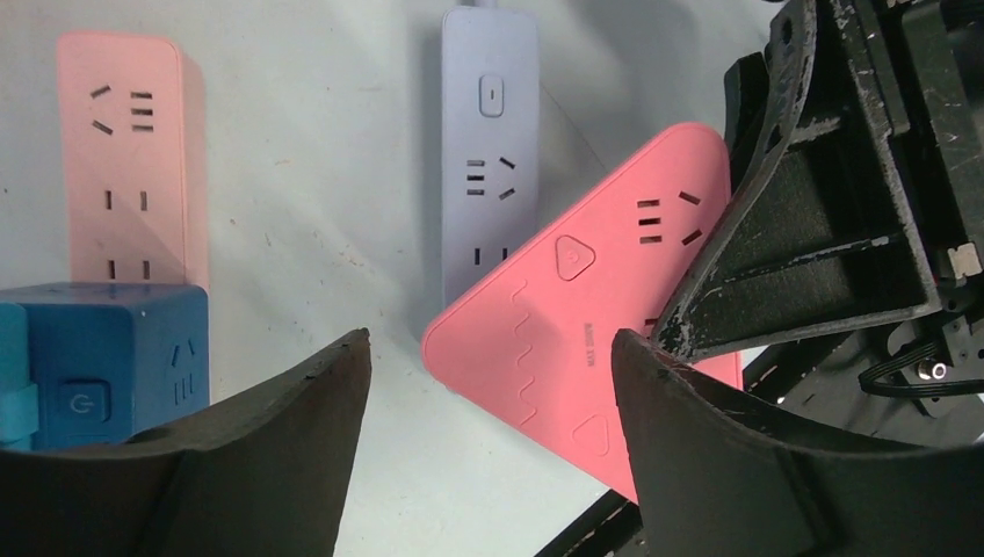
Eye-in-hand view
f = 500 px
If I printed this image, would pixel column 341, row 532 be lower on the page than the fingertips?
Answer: yes
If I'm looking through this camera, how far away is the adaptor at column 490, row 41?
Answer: 0.221m
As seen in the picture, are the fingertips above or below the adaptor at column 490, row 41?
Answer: below
